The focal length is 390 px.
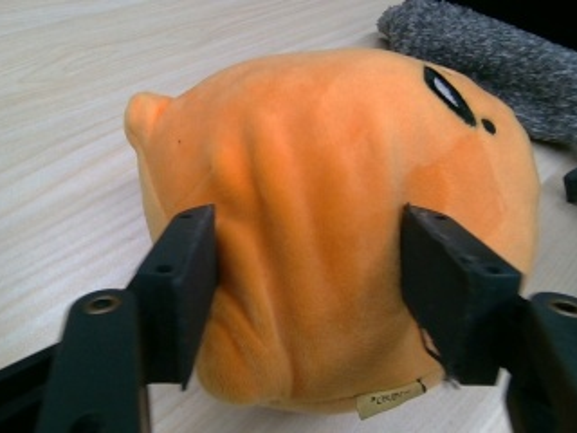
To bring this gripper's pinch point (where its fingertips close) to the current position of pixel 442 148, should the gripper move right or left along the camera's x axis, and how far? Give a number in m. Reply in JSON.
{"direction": "right", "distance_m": 0.032}

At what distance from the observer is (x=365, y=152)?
0.098 meters

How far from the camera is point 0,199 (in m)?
0.182

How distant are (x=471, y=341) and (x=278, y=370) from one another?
53mm

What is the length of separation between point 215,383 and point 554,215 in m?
0.237

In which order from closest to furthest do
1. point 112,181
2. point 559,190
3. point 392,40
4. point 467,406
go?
point 467,406
point 112,181
point 559,190
point 392,40

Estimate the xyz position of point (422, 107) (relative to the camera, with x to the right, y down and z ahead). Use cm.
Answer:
(3.3, -2.7, 9.7)

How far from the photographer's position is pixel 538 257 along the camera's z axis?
22.1 centimetres

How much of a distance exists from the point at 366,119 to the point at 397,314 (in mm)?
51

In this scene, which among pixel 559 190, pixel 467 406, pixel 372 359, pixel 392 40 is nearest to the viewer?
pixel 372 359

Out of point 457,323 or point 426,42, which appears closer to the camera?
point 457,323

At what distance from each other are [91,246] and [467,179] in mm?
159

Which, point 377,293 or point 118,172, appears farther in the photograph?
point 118,172

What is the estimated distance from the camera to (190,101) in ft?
0.348

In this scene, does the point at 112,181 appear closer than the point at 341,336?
No

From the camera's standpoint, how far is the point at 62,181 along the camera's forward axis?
0.194 metres

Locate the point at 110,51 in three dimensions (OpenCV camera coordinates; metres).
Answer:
(-0.119, -0.111, 0.257)

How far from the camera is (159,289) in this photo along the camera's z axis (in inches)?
2.68

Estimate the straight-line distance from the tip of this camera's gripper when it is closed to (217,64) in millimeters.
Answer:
199

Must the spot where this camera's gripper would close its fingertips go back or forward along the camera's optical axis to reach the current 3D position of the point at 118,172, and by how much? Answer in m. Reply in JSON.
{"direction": "forward", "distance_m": 0.089}

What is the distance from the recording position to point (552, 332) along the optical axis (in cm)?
6.1

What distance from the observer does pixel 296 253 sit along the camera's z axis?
105mm

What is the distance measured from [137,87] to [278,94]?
0.166 meters

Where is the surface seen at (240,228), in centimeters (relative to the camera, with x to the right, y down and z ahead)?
(-1.1, 0.3, 9.2)

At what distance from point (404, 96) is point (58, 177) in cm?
17.5

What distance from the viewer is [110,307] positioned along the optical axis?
2.58 inches

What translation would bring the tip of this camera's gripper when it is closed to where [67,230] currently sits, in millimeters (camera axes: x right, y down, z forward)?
(-109, -1, 66)
